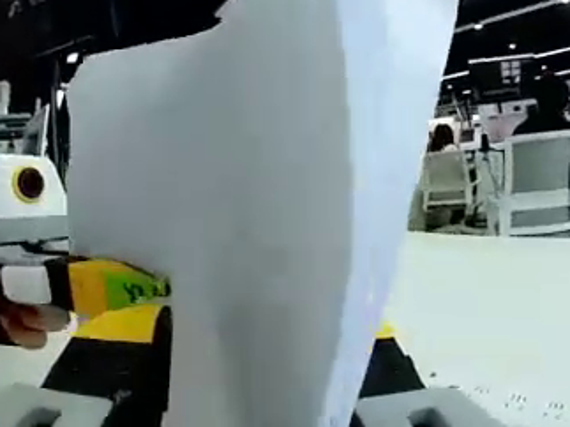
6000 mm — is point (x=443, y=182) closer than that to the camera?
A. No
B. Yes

B

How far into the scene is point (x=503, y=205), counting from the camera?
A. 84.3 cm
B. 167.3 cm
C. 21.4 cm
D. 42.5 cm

B

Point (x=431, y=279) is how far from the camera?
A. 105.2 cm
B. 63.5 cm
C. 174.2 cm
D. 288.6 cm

B

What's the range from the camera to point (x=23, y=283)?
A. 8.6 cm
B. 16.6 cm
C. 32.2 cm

B

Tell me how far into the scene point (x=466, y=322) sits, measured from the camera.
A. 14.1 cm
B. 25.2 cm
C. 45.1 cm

C

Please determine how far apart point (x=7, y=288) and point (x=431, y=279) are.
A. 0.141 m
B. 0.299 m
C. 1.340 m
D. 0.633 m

D

